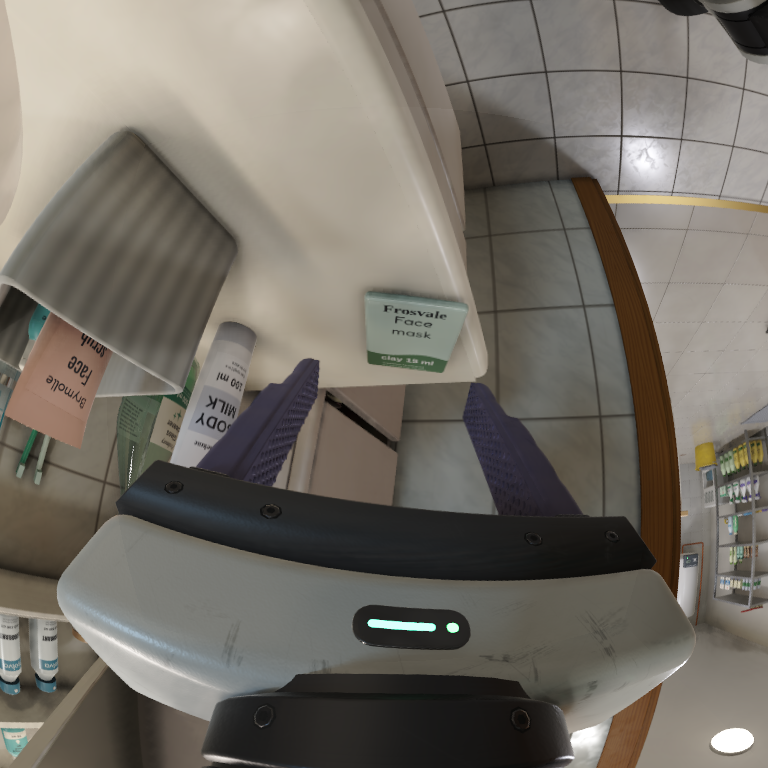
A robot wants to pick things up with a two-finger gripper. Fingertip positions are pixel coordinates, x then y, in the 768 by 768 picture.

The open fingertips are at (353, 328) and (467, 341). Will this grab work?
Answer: Yes

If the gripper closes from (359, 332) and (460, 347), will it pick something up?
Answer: Yes

